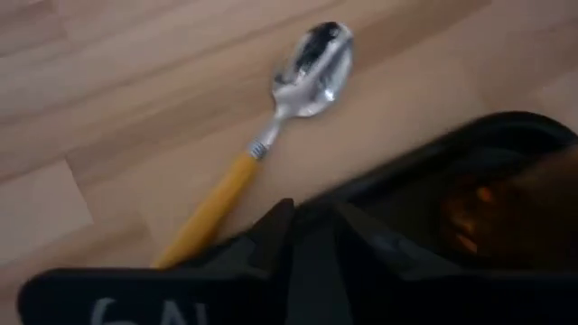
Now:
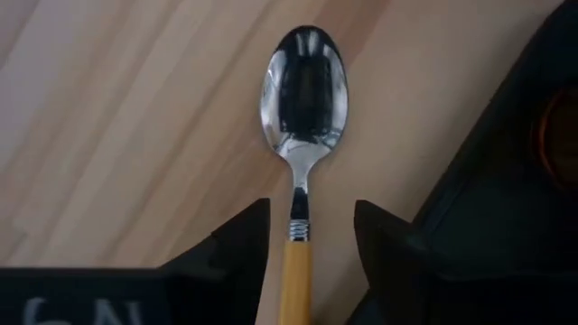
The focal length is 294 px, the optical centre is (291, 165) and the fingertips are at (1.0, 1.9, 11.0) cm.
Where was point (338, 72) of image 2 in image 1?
[346, 65]
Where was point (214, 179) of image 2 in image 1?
[219, 85]
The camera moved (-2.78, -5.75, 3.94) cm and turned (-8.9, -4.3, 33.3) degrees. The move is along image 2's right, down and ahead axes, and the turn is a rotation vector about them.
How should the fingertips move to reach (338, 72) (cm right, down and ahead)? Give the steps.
In image 1: (346, 65)
Lens distortion: small
Without the rotation = (346, 65) rotated by (8.9, 4.3, -33.3) degrees = (289, -10)
Disparity in y = -10 - 72 = -82 px
Pixels from centre = -10 - 165 = -175 px
Depth = (focal length * move down - pixels from centre * move ahead) / disparity = (294 * (-5.75) - (-175) * 3.94) / (-82) = (-1690.5 - (-689.5)) / (-82) = -1001 / (-82) = 12.2 cm
Right of the camera = (x - centre x) * depth / focal length = (338 - 291) * 12.2 / 294 = 2.0 cm
Down from the camera = (y - centre y) * depth / focal length = (72 - 165) * 12.2 / 294 = -3.9 cm
From the fingertips = (right, down, depth) - fingertips = (2.0, -3.9, 12.2) - (1.0, 1.9, 11.0) = (1.0, -5.8, 1.2) cm
If I closed now, would that point be between the fingertips? no
